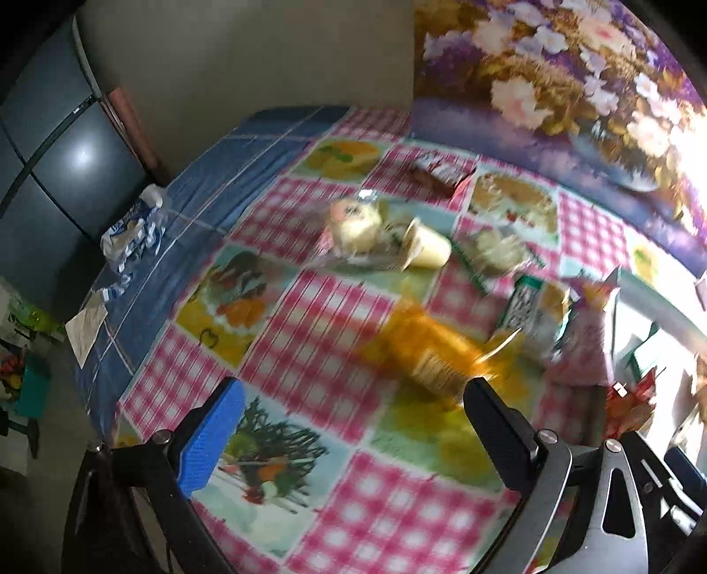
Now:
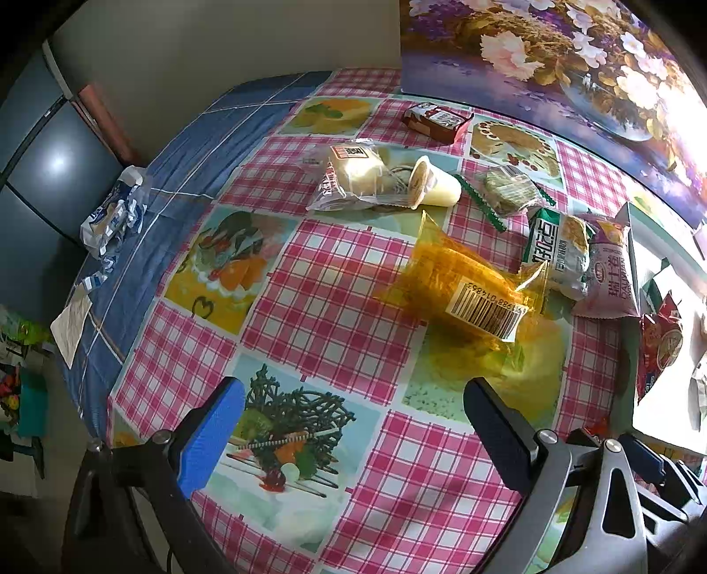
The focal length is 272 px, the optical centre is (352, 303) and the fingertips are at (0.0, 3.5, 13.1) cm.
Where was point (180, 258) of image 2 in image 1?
[191, 288]
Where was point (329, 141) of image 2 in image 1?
[336, 189]
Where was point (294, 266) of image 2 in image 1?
[291, 313]
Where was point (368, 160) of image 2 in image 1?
[363, 220]
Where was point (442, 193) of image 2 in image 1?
[431, 256]
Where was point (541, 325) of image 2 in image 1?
[506, 388]
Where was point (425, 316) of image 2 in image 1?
[398, 373]
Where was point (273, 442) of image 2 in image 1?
[258, 462]
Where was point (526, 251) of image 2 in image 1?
[503, 318]
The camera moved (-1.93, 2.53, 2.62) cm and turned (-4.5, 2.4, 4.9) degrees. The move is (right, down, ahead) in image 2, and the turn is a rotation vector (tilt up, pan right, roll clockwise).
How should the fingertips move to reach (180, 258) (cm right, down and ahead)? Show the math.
Same point in image 1: (191, 288)
Lens distortion: too large to triangulate
Depth ≈ 24.5 cm
Right of the camera ≈ -18.4 cm
Down from the camera ≈ -4.8 cm
From the fingertips = (right, down, depth) − fingertips = (-18.4, -4.8, 24.5) − (0.0, 3.5, 13.1) = (-18.4, -8.3, 11.4) cm
Would closing now pinch that exact spot? no
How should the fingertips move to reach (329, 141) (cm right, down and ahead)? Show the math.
Same point in image 1: (336, 189)
Lens distortion: too large to triangulate
Depth ≈ 27.6 cm
Right of the camera ≈ -2.6 cm
Down from the camera ≈ -19.0 cm
From the fingertips = (right, down, depth) − fingertips = (-2.6, -19.0, 27.6) − (0.0, 3.5, 13.1) = (-2.6, -22.5, 14.5) cm
Would closing now pinch that exact spot? no
